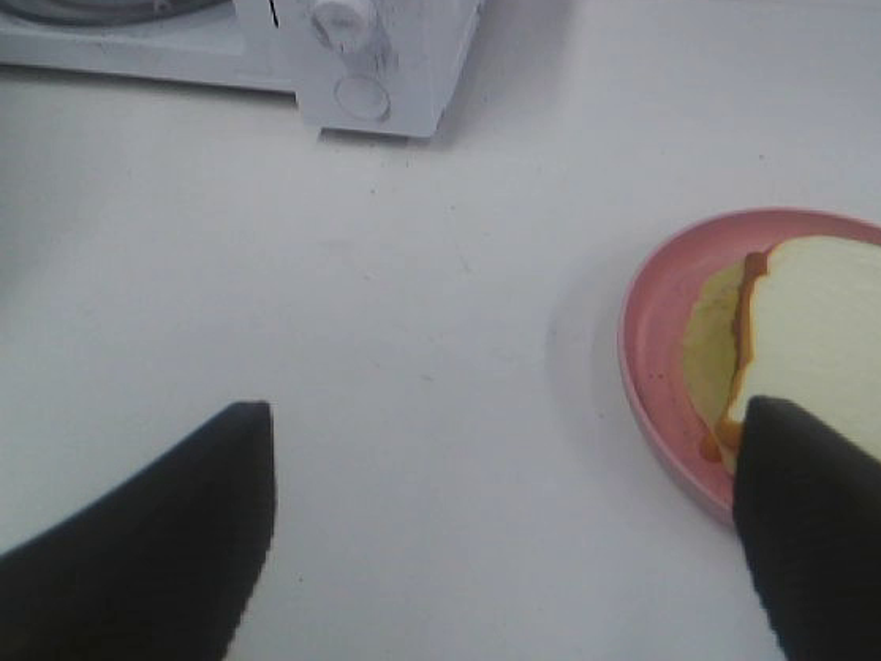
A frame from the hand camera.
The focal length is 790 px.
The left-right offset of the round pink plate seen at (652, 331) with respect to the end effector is 0.08 m to the right.
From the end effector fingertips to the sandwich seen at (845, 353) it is 0.29 m.
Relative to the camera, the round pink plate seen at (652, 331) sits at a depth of 0.42 m.
